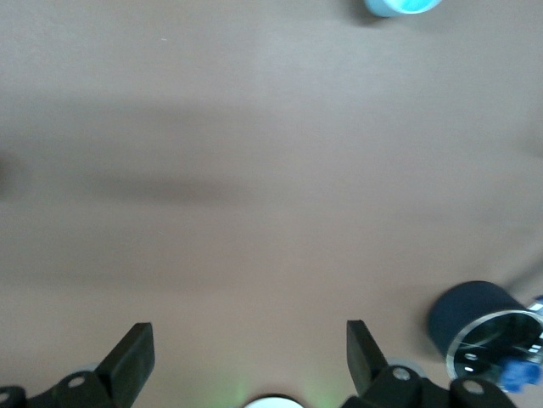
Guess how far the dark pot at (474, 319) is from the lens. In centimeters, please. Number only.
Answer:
50.3
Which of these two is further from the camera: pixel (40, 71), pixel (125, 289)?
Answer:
pixel (125, 289)
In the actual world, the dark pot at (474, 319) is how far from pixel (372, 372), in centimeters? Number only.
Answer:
49.4
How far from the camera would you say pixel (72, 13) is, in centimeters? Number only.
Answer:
40.4
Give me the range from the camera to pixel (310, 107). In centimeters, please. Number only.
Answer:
45.8
